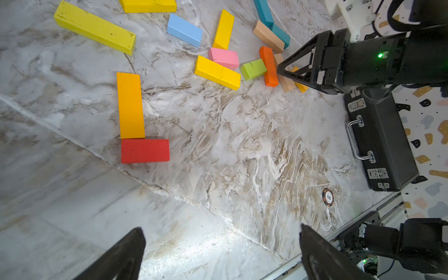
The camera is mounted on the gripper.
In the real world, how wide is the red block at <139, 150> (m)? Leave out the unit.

0.030

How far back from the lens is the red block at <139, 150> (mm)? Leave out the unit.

214

